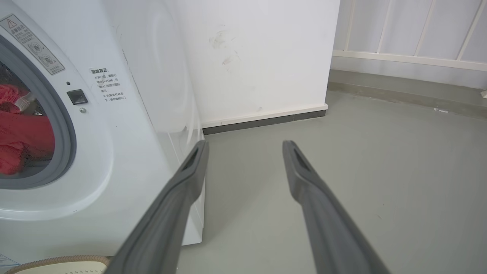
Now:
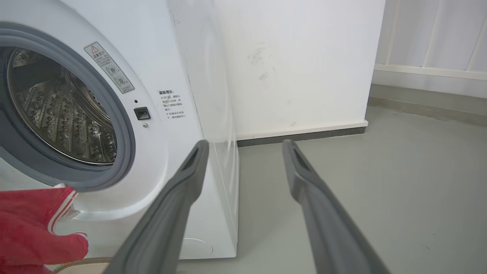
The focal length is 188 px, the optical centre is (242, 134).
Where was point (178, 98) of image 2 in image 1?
[114, 77]
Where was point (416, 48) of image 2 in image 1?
[372, 34]
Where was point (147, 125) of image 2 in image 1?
[85, 110]
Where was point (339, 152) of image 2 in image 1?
[302, 134]
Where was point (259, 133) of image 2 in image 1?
[225, 119]
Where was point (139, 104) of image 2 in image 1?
[73, 87]
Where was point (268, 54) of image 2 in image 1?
[229, 38]
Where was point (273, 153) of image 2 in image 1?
[241, 139]
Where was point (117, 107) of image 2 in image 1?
[47, 91]
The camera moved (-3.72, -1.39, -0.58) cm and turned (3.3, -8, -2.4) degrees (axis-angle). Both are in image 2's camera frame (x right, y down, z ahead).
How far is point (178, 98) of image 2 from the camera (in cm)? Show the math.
Same point in image 1: (114, 77)
Lens distortion: small
Without the rotation = (114, 77) rotated by (-3.3, 8, 2.4) degrees = (153, 88)
Disparity in x = 153 - 178 = -25 px
Pixels from centre = 153 - 242 = -89 px
Depth = (focal length × move right - pixels from centre × move ahead) / disparity = (188 × (-3.72) - (-89) × (-0.58)) / (-25) = (-699.36 - 51.62) / (-25) = -750.98 / (-25) = 30.0 cm
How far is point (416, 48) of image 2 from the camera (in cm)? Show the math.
Same point in image 1: (372, 34)
Lens distortion: too large to triangulate
Depth by eye ≈ 113.9 cm
